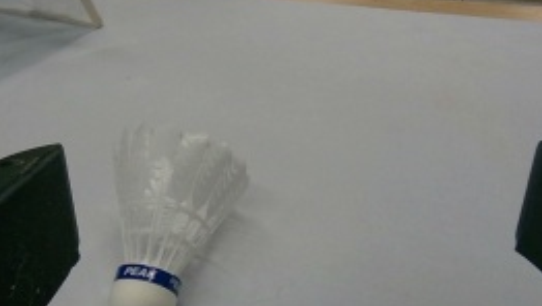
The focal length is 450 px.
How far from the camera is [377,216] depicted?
0.220 metres

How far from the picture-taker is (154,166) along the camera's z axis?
0.187 metres

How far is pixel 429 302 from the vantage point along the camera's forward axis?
0.180 meters

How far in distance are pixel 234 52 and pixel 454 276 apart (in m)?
0.264

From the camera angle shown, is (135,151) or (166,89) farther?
(166,89)

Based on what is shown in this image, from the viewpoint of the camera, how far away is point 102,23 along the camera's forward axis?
461mm

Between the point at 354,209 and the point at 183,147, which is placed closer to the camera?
the point at 183,147

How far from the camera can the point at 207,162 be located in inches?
7.49

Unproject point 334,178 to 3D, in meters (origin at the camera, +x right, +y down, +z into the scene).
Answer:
(0.034, 0.014, 0.246)

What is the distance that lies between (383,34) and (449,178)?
19.4 centimetres

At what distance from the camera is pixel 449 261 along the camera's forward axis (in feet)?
0.639

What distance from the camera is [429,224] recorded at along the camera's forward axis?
0.213 metres

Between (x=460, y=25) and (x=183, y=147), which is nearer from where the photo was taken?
(x=183, y=147)

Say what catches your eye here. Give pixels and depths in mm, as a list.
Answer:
- shuttlecock [168, 220]: 182 mm

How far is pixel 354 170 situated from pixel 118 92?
198mm

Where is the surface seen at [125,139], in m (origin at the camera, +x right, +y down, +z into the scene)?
(-0.064, -0.006, 0.196)

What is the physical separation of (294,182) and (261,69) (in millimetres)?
142

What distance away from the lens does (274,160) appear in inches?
10.37
